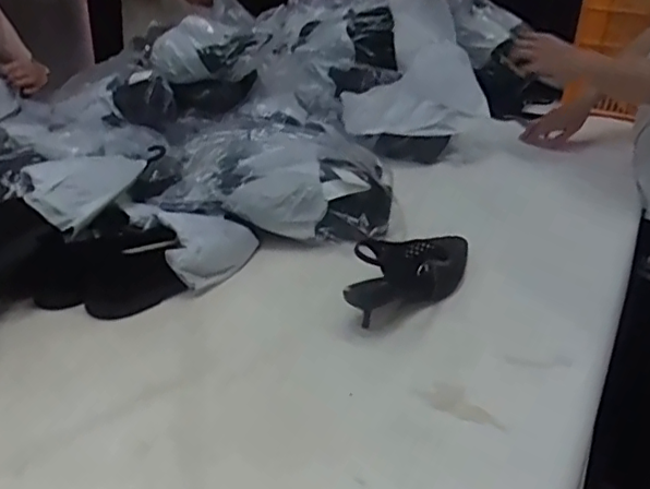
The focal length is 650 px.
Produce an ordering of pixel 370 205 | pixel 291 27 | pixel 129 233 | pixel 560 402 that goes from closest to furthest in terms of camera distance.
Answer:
pixel 560 402, pixel 129 233, pixel 370 205, pixel 291 27

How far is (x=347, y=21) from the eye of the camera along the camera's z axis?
1600mm

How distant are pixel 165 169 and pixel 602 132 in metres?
1.124

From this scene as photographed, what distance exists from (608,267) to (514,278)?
218 millimetres

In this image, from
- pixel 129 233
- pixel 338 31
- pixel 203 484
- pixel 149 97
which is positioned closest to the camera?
pixel 203 484

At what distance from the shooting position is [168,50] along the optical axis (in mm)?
1324

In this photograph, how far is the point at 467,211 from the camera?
1.460 metres

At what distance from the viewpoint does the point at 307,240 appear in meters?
0.976

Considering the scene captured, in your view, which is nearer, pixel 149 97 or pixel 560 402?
pixel 560 402

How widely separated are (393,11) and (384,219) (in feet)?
2.966

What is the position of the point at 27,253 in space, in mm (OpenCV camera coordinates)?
(-381, 12, 830)

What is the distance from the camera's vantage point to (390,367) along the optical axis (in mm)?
779

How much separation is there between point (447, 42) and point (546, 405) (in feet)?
3.336

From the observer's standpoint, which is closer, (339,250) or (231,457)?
(231,457)

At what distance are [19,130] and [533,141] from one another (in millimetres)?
1153

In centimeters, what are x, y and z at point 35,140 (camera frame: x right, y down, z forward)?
(-51.6, -18.6, 115.5)

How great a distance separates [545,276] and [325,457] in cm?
95.8

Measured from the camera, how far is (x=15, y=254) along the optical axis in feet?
2.737

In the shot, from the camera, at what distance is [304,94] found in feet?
4.487

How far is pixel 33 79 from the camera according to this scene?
148.5 centimetres

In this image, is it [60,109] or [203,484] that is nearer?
[203,484]

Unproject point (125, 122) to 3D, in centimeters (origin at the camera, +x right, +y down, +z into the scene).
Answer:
(-38.5, -23.5, 125.3)

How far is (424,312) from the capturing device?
33.33 inches
